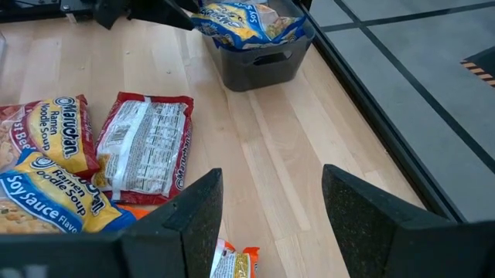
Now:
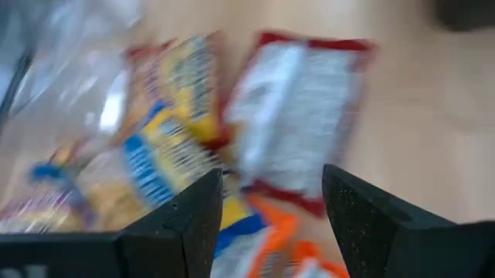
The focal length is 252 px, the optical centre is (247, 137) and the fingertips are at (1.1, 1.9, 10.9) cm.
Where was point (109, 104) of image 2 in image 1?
out of view
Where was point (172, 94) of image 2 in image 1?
[42, 140]
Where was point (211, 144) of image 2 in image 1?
[83, 174]
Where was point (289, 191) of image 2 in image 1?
[149, 192]
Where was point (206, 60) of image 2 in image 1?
[72, 115]
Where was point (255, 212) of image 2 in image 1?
[125, 212]
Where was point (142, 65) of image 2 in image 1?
[6, 121]
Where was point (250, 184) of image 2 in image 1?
[119, 194]
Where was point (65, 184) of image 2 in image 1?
out of view
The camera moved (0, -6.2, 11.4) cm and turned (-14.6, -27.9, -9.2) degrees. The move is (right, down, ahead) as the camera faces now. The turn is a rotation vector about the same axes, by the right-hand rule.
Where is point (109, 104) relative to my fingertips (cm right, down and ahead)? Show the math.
In image 1: out of view, so can't triangulate
Depth ≈ 29.8 cm
Right of the camera ≈ -16.5 cm
Down from the camera ≈ -3.9 cm
From the fingertips = (right, down, depth) - fingertips = (-16.5, -3.9, 29.8) - (1.1, 1.9, 10.9) = (-17.6, -5.8, 18.9) cm
Between the fingers? no
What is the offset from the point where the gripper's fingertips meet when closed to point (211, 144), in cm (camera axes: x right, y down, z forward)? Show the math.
In image 1: (83, 174)
Lens distortion: small
Without the rotation = (83, 174) rotated by (14.6, 27.9, 9.2) degrees = (226, 94)
Shift in y = 94 - 144 = -50 px
Pixels from centre = 94 - 137 = -43 px
Depth = (focal length * move down - pixels from centre * move ahead) / shift = (252 * (-6.2) - (-43) * 11.4) / (-50) = (-1562.4 - (-490.2)) / (-50) = -1072.2 / (-50) = 21.4 cm
Right of the camera = (x - centre x) * depth / focal length = (211 - 247) * 21.4 / 252 = -3.1 cm
Down from the camera = (y - centre y) * depth / focal length = (144 - 137) * 21.4 / 252 = 0.6 cm
From the fingertips = (right, down, depth) - fingertips = (-3.1, 0.6, 21.4) - (1.1, 1.9, 10.9) = (-4.2, -1.3, 10.5) cm
Between the fingers? no
